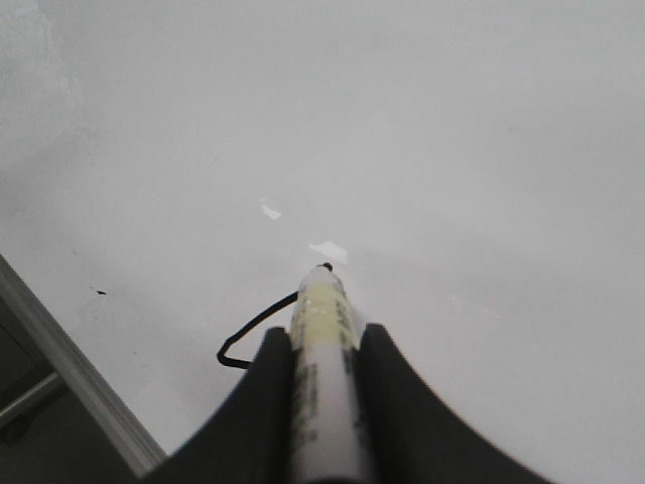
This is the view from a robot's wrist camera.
is the point at x=238, y=450 closer than 150 millimeters to the camera Yes.
Which of the two, the point at x=229, y=67 or the point at x=335, y=346, is further from the camera? The point at x=229, y=67.
depth of the point at x=381, y=171
[mm] 214 millimeters.
How far would I have to move to get from the point at x=221, y=80 to the point at x=376, y=416 in a straight line in mm? 231 millimeters.
Distance of the point at x=221, y=80 from camera < 400 millimeters? Yes.
Estimate the distance between the camera and the point at x=376, y=416. [mm] 82 millimeters.
